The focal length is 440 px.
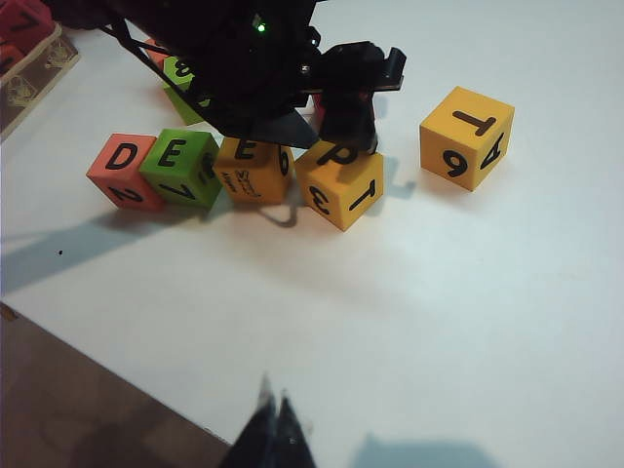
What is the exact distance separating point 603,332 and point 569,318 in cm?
2.0

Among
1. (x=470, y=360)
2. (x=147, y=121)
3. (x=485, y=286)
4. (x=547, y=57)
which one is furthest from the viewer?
(x=147, y=121)

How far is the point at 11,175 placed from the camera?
19.84 inches

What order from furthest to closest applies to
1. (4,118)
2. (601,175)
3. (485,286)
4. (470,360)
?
(4,118), (601,175), (485,286), (470,360)

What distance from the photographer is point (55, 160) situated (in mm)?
501

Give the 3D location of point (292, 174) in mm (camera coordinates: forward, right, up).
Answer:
(412, -24, 54)

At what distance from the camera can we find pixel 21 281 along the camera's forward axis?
413 millimetres

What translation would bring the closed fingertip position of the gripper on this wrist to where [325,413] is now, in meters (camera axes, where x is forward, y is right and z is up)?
(0.197, 0.014, -0.082)

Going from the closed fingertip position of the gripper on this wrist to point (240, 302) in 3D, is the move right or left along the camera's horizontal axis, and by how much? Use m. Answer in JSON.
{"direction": "left", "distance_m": 0.052}

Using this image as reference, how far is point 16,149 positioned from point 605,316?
616 millimetres

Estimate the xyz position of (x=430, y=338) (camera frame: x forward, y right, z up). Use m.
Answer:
(0.305, 0.077, -0.073)

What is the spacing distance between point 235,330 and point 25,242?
25.6 centimetres

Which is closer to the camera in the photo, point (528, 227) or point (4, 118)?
point (528, 227)

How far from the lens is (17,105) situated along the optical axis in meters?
0.552

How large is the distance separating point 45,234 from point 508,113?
0.435 meters

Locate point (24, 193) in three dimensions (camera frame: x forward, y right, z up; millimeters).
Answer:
(482, -317, 42)

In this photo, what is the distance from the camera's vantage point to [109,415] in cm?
111.4

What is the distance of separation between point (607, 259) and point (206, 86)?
289 mm

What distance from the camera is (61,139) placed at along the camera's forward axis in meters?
0.519

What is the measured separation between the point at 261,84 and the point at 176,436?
1.018m

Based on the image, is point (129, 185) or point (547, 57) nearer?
point (129, 185)

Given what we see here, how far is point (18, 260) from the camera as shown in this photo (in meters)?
0.430

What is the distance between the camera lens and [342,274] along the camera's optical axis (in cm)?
34.6

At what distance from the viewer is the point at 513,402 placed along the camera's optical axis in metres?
0.274

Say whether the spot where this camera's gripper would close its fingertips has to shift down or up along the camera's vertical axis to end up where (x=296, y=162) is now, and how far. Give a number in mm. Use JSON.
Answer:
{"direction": "up", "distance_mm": 93}

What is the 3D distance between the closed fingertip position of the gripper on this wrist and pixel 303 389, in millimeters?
221
